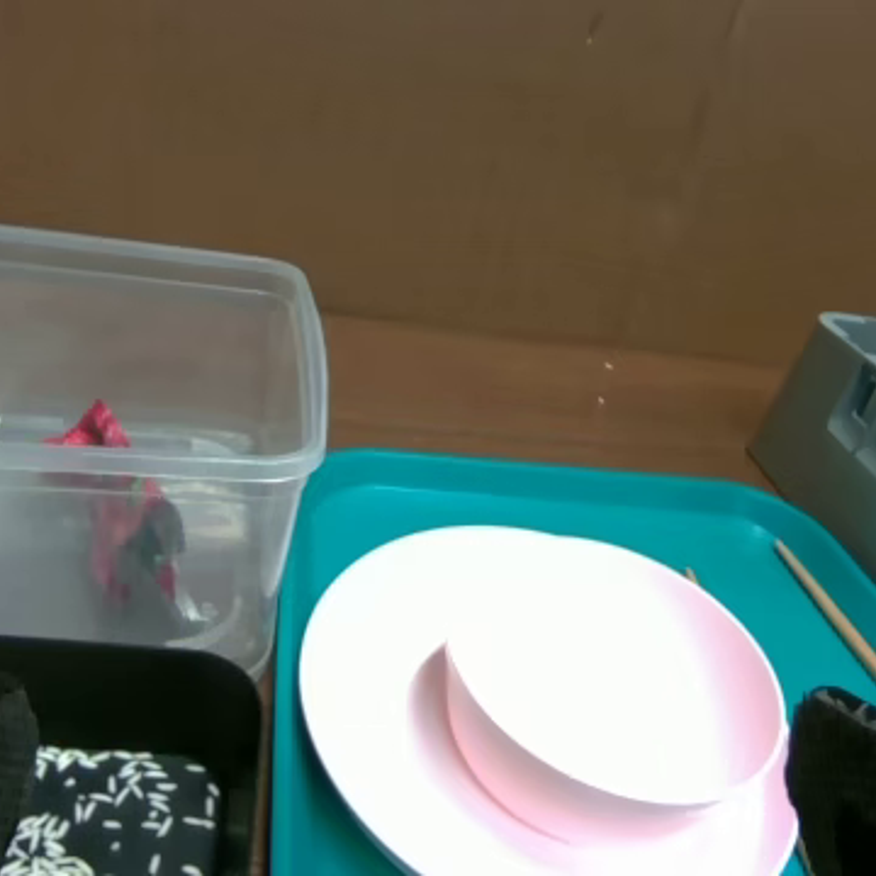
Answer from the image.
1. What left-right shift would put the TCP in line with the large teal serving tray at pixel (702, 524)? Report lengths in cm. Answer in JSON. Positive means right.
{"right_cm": 16.2}
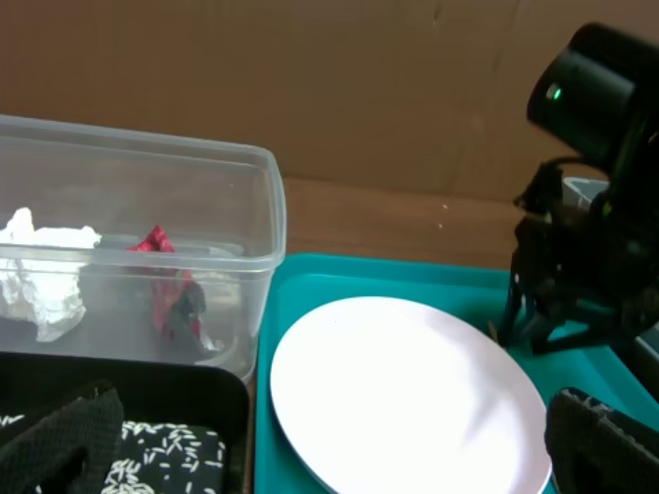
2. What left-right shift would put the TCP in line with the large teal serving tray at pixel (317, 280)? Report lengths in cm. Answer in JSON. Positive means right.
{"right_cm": -1.8}
